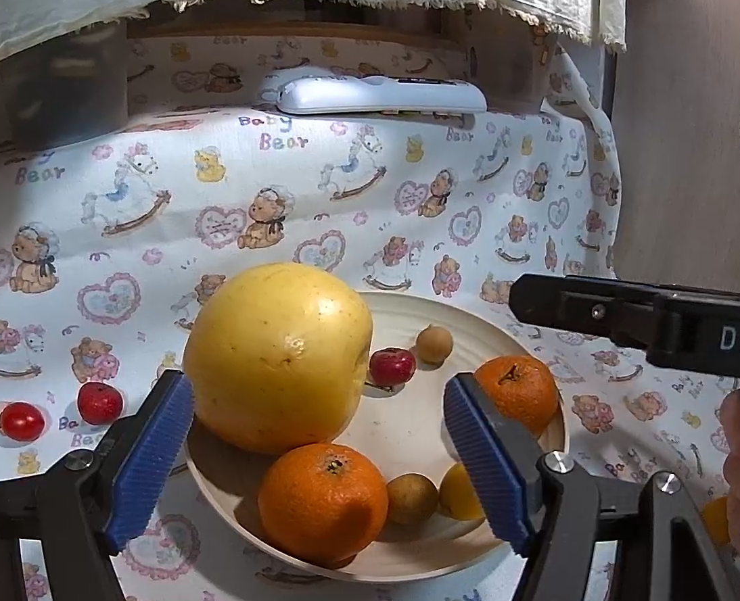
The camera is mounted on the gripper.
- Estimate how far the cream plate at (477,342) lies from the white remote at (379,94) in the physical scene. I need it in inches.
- approx. 6.6 in
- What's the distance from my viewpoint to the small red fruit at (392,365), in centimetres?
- approx. 22.7 cm
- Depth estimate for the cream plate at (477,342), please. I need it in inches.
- approx. 10.5 in
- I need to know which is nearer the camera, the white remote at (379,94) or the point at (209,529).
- the point at (209,529)
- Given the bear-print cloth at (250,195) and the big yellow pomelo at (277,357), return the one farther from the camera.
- the bear-print cloth
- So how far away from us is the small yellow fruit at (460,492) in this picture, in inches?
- approx. 6.2 in
